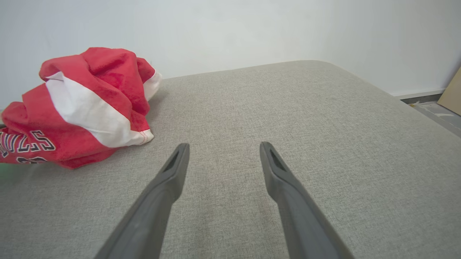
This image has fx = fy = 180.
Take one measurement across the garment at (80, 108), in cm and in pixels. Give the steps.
Physical size ≈ 14.3 cm
Opposite edges: (75, 168), (85, 51)
Apparent size = √((85 − 75)² + (168 − 51)²) = 117 px
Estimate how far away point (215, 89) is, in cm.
32.0
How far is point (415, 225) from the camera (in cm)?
13.1
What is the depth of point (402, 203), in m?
0.144
